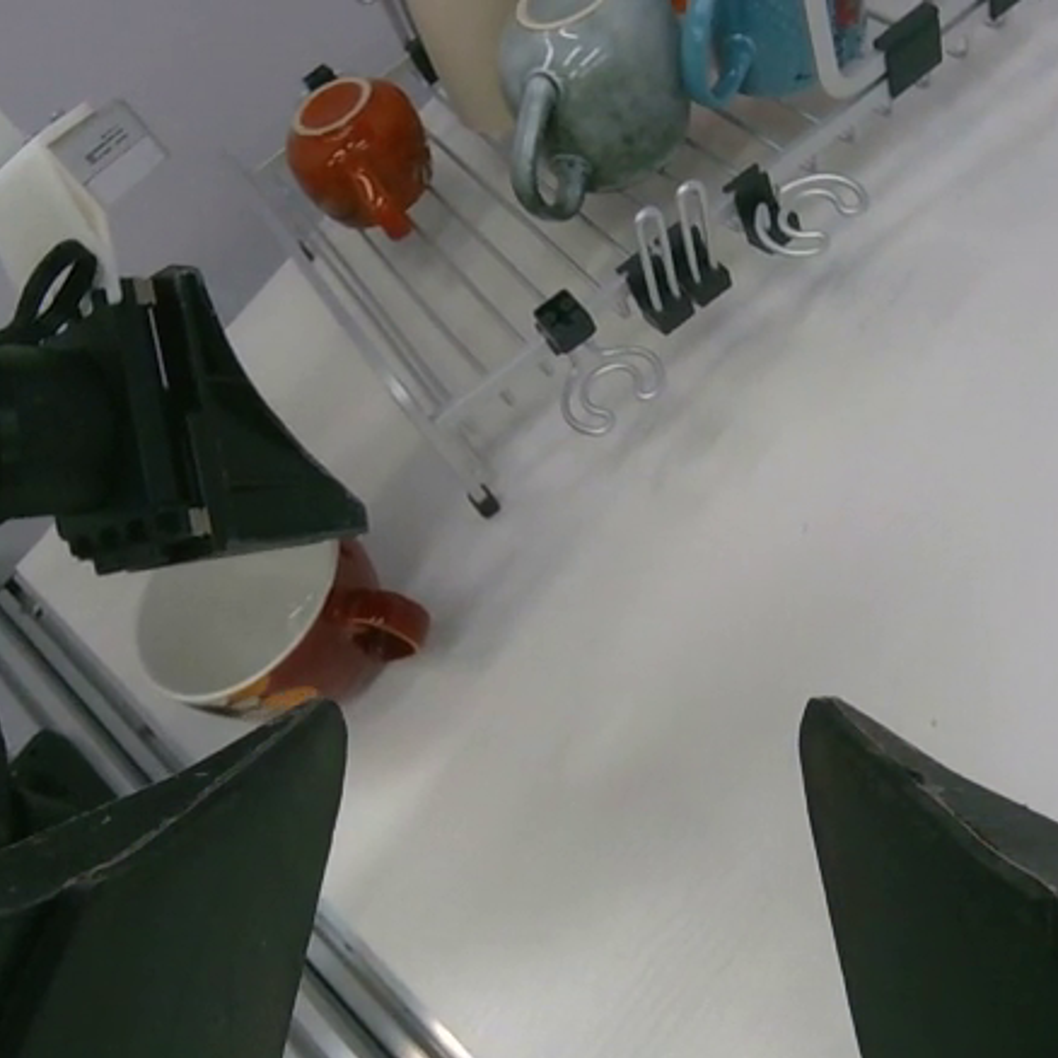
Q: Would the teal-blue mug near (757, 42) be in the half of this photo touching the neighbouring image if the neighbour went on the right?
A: yes
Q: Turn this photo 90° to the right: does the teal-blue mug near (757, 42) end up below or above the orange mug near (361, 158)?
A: below
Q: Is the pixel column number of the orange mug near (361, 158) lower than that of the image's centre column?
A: yes
